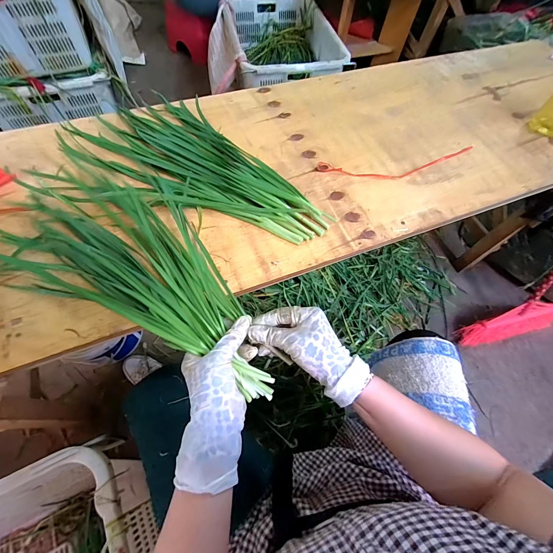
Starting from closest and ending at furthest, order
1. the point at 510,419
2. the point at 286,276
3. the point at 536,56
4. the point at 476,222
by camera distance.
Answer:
the point at 286,276 → the point at 536,56 → the point at 510,419 → the point at 476,222

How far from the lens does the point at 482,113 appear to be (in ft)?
2.126

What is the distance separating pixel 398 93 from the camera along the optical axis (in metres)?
0.662

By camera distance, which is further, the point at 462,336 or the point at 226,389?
the point at 462,336

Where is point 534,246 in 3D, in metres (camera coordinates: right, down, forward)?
(0.915, -0.108, 1.019)

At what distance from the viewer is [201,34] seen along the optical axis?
1809 mm

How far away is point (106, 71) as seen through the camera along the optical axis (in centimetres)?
114.7

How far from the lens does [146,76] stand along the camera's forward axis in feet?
6.480

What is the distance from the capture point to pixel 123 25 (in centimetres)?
204.6

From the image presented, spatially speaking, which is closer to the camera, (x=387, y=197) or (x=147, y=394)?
(x=147, y=394)

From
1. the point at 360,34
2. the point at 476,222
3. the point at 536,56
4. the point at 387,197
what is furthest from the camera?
the point at 360,34

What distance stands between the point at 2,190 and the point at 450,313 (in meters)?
1.320

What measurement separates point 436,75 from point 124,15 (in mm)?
2369

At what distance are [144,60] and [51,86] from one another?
1.114m

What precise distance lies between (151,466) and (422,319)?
0.991 meters

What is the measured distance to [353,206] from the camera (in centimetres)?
49.0

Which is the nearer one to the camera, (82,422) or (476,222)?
(82,422)

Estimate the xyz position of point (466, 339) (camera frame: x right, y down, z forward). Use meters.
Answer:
(0.688, 0.227, 1.040)

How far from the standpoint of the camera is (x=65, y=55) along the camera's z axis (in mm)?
1050

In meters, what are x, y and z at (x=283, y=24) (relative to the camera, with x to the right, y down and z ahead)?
(0.041, -1.461, 1.669)

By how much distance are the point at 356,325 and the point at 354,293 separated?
0.118 metres

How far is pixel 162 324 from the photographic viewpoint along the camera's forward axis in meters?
0.332

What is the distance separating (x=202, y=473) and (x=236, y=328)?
142 millimetres
